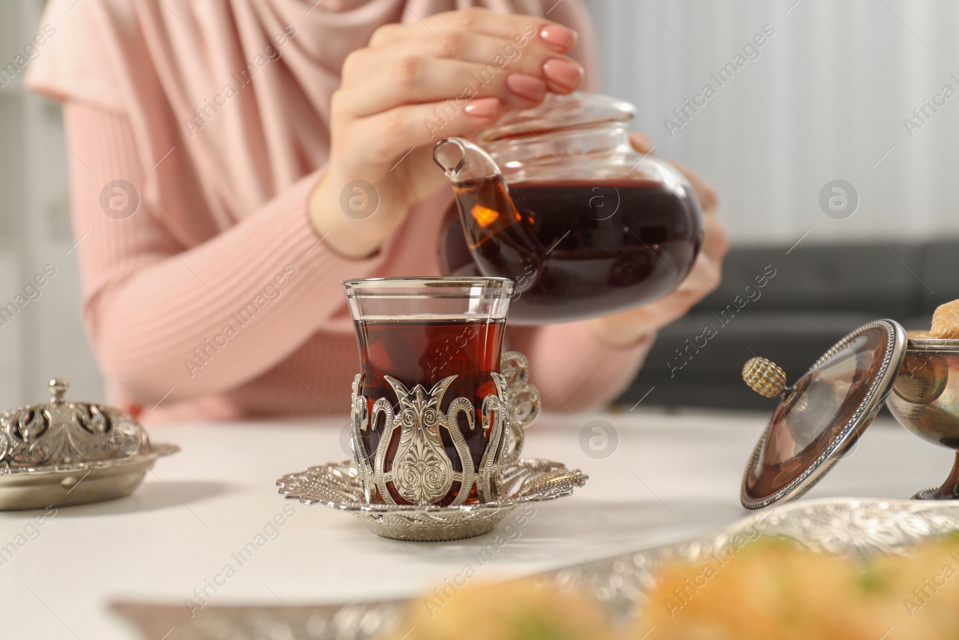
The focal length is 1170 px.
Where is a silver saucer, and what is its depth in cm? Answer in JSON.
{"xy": [431, 516], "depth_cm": 42.4}
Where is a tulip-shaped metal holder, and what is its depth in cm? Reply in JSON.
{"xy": [425, 438], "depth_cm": 43.4}
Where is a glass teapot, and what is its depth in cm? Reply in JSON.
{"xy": [568, 211], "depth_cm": 53.9}
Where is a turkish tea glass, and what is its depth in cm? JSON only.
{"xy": [428, 385], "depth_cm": 44.0}
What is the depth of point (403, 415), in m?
0.44
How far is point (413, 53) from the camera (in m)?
0.62
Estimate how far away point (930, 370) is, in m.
0.46
